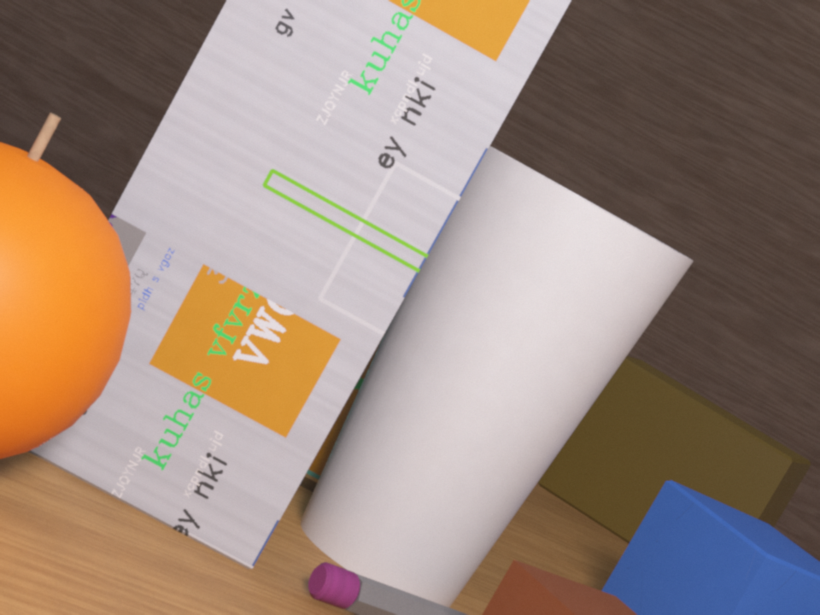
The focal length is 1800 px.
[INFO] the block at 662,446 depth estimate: 726 mm.
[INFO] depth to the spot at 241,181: 411 mm.
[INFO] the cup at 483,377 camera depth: 456 mm.
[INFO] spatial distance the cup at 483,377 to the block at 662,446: 285 mm.
